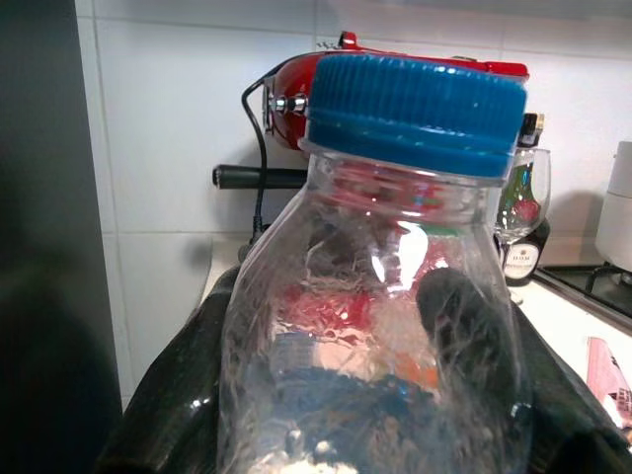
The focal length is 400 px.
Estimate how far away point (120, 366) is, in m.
0.646
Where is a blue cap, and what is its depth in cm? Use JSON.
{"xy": [402, 111], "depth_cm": 5.9}
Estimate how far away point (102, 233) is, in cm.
56.9
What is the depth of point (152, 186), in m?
0.573
